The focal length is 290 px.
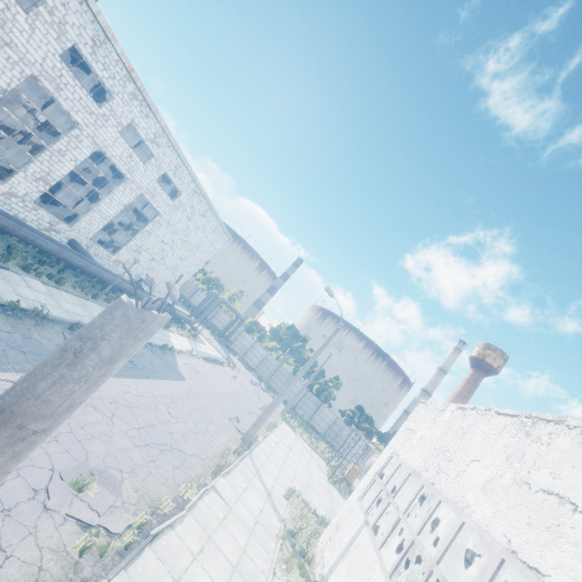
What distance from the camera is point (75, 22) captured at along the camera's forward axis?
45.7 feet

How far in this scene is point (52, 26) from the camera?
1344 cm

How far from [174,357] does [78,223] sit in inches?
451

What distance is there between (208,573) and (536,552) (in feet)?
22.9

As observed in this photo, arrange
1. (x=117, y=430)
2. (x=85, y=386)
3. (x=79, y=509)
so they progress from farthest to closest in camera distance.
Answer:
(x=117, y=430) > (x=79, y=509) > (x=85, y=386)

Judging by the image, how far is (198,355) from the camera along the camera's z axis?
2489 centimetres

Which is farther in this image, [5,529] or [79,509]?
[79,509]

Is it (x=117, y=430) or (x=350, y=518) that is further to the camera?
(x=350, y=518)

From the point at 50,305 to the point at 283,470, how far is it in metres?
15.1

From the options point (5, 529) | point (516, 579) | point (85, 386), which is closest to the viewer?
point (85, 386)

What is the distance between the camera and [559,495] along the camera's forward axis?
4.89 meters

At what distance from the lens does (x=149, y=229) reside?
995 inches

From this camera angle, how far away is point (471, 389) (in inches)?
2874

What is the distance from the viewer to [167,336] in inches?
920

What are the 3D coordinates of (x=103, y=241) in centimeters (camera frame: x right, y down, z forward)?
(-1707, -451, 2645)

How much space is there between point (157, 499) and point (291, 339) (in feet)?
131

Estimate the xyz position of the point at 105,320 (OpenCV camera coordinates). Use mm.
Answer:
(-1338, 214, 2104)

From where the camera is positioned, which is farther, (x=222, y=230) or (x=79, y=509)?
(x=222, y=230)

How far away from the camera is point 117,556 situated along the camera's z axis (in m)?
5.77

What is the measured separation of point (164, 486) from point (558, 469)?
372 inches

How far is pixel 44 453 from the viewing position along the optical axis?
21.1 feet

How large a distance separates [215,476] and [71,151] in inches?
759

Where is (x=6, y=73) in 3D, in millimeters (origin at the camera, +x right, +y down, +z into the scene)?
(-12947, -9923, 13258)
